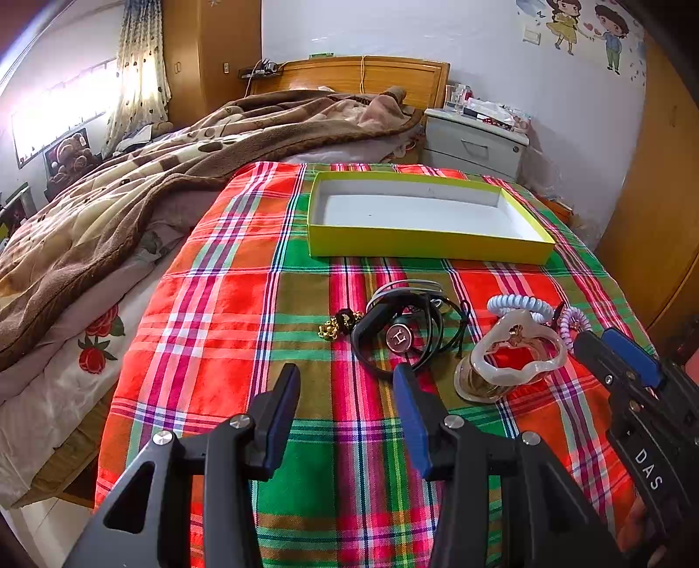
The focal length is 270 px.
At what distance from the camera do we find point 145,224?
356 mm

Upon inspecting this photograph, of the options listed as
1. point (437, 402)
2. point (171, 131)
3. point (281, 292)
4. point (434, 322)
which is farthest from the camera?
point (171, 131)

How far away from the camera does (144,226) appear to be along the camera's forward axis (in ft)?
1.166

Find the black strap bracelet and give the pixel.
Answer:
(393,337)

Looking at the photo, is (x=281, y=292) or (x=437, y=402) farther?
(x=281, y=292)

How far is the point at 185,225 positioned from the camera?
0.439 meters

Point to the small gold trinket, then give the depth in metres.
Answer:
[330, 328], 0.189 metres

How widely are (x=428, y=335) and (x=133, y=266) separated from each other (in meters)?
0.452

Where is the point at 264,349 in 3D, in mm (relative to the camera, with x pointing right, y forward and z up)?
(-56, 178, -34)

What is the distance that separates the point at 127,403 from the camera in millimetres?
132

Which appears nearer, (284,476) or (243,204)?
(284,476)

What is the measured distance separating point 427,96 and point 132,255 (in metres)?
1.365

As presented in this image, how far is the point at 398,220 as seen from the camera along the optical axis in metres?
0.298

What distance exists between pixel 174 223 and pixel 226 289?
0.330m

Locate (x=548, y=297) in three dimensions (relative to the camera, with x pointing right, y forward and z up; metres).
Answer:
(0.209, 0.220, 0.003)

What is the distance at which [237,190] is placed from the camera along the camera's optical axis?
0.363 metres

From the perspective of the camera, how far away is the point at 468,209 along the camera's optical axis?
33.2 cm

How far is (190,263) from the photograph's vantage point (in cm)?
23.5

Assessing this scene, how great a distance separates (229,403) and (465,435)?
0.135m
